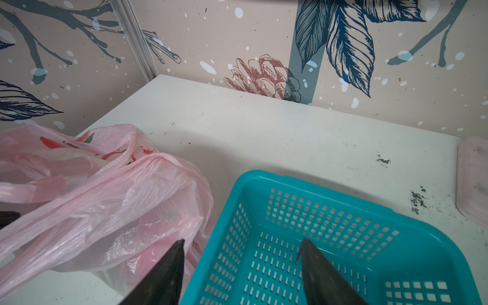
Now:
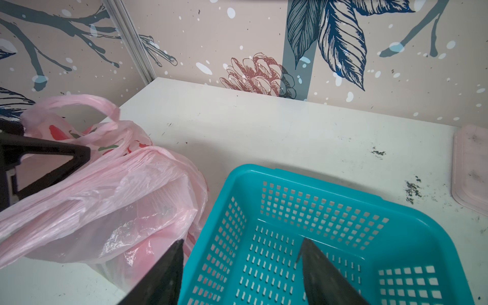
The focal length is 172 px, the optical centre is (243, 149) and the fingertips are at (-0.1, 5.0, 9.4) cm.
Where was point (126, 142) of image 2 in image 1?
[130, 150]
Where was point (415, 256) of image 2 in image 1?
[425, 270]
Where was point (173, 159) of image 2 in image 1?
[179, 166]
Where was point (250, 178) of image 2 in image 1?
[258, 184]
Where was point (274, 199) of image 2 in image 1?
[281, 206]
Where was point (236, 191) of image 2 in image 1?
[243, 197]
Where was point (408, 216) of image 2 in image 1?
[420, 230]
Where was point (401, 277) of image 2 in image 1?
[410, 291]
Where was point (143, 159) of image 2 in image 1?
[149, 167]
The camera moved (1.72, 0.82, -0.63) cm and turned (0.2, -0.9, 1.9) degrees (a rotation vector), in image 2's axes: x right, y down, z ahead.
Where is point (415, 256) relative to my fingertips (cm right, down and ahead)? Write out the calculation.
Same point in image 1: (425, 270)
Lens distortion: small
With the camera's turn undone = (425, 270) rotated by (-0.2, 0.9, -1.9) degrees = (435, 267)
Disparity in x = 435 − 415 = 20 px
Pixels from centre = 435 − 243 = 192 px
Depth = (focal length × move right − pixels from centre × move ahead) / disparity = (172 × 1.72 − 192 × (-0.63)) / 20 = (295.84 − (-120.96)) / 20 = 416.8 / 20 = 20.8 cm
Right of the camera ≈ 21.0 cm
Down from the camera ≈ 12.1 cm
Offset = (right, down, depth) − fingertips = (21.0, 12.1, 20.8) − (-0.1, 5.0, 9.4) = (21.1, 7.1, 11.4) cm
If I closed now, would that point be between the fingertips? no
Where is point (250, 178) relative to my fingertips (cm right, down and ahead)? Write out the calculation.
Same point in image 1: (258, 184)
Lens distortion: small
With the camera's turn undone = (258, 184) rotated by (-0.2, 0.9, -1.9) degrees = (262, 184)
Disparity in x = 262 − 250 = 12 px
Pixels from centre = 262 − 243 = 19 px
Depth = (focal length × move right − pixels from centre × move ahead) / disparity = (172 × 1.72 − 19 × (-0.63)) / 12 = (295.84 − (-11.97)) / 12 = 307.81 / 12 = 25.7 cm
Right of the camera ≈ 1.1 cm
Down from the camera ≈ 4.0 cm
Offset = (right, down, depth) − fingertips = (1.1, 4.0, 25.7) − (-0.1, 5.0, 9.4) = (1.2, -1.0, 16.3) cm
If I closed now, would that point be between the fingertips? no
